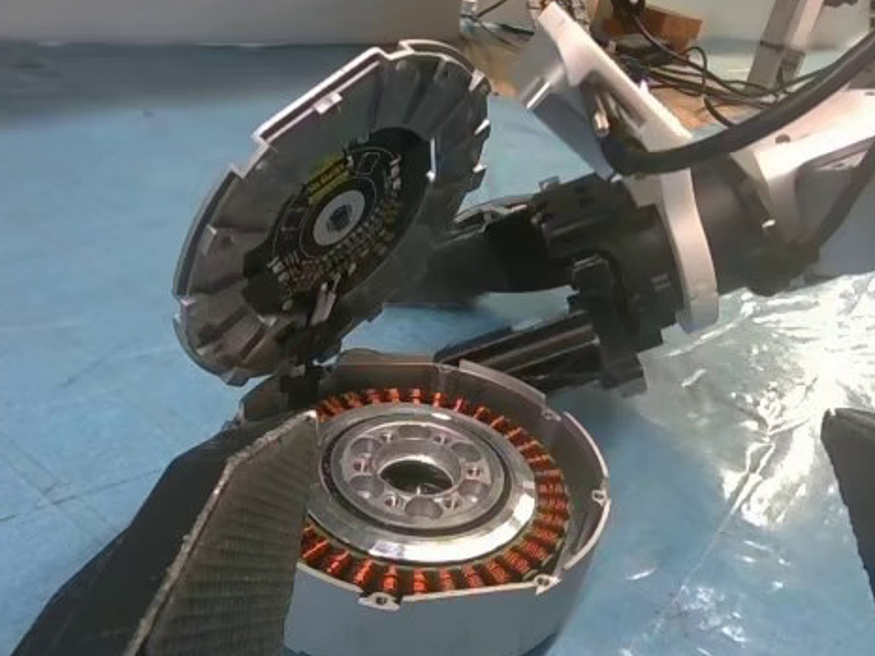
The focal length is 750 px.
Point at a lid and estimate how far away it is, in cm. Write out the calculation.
Pixel: (311, 232)
Endpoints: (188, 353), (473, 69)
Size in pixels = √((473 − 188)² + (353 − 69)²) = 402 px
Physical size ≈ 8.7 cm
Depth = focal length × physical size ÷ size in pixels = 750 × 8.7 ÷ 402 = 16.2 cm
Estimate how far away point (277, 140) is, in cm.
12.8
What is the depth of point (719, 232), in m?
0.24
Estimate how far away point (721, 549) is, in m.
0.22
